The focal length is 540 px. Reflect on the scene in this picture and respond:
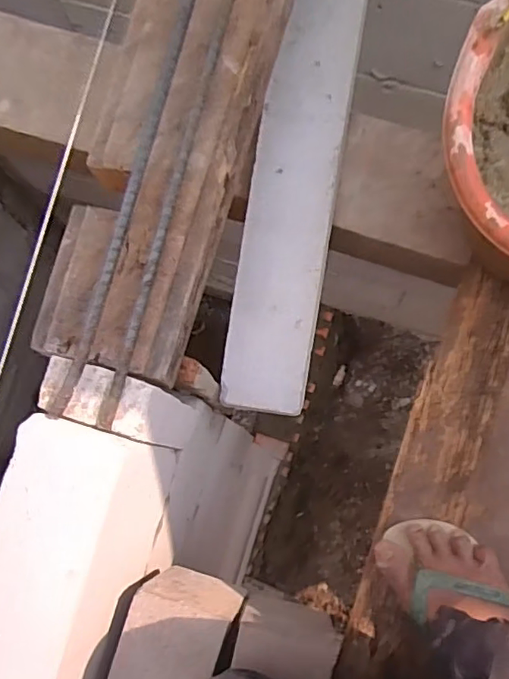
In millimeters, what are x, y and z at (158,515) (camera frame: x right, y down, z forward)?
(-109, 204, 591)

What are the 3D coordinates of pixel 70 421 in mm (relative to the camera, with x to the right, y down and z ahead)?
(-157, 76, 468)

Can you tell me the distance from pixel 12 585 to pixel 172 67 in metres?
0.457

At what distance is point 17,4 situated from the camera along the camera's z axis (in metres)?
1.378

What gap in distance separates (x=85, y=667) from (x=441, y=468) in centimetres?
44.0

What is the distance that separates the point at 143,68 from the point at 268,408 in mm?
343

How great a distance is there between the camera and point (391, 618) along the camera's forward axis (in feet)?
1.881

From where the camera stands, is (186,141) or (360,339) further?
(360,339)

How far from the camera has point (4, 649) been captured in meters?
0.416

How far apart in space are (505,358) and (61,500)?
50.6 cm

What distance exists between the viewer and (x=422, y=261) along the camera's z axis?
0.716 metres

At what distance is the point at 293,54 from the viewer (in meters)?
0.727

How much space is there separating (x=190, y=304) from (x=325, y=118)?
0.317m

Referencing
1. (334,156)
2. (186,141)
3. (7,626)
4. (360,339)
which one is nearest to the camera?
(7,626)

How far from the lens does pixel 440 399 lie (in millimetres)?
634

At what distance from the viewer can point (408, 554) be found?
0.565 metres

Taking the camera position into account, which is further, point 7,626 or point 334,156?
point 334,156

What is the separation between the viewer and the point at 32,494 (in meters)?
0.446

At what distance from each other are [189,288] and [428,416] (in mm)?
319

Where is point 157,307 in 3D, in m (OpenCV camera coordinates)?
(-0.085, -0.019, 0.503)

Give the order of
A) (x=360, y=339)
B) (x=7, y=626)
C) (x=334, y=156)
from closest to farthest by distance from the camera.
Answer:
(x=7, y=626) < (x=334, y=156) < (x=360, y=339)

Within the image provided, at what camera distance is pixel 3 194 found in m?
2.263
